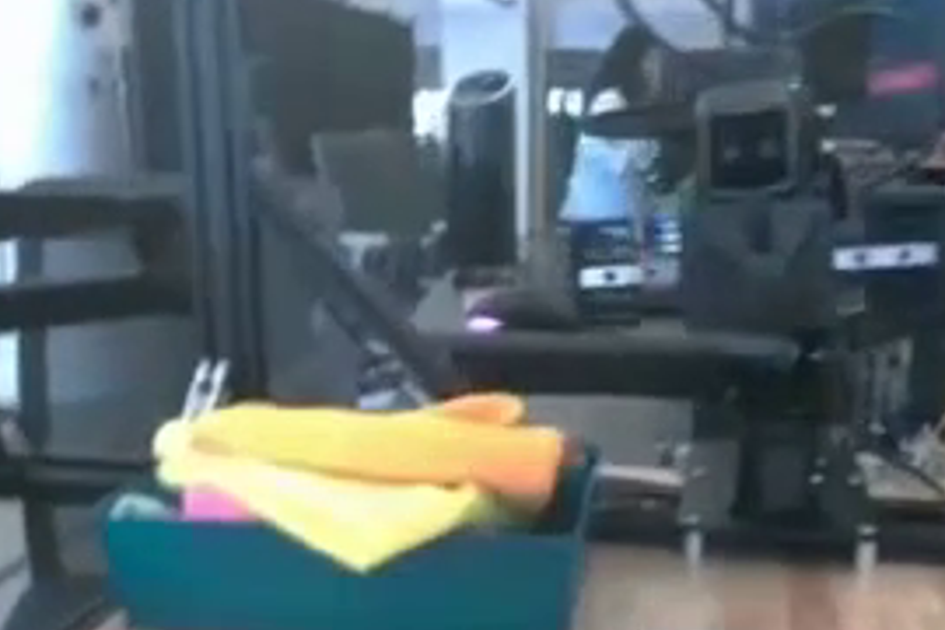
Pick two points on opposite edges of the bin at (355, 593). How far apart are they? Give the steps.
True size ≈ 24.7 cm
Opposite edges: (110, 587), (585, 560)
Size in pixels = √((585 − 110)² + (587 − 560)²) = 476 px
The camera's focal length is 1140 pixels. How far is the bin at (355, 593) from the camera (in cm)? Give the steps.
Depth = focal length × true size / size in pixels = 1140 × 24.7 / 476 = 59.2 cm
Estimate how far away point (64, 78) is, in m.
3.60
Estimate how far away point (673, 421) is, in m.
1.10
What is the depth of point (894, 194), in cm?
55.2
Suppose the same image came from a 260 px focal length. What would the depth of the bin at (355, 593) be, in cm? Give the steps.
Depth = focal length × true size / size in pixels = 260 × 24.7 / 476 = 13.5 cm
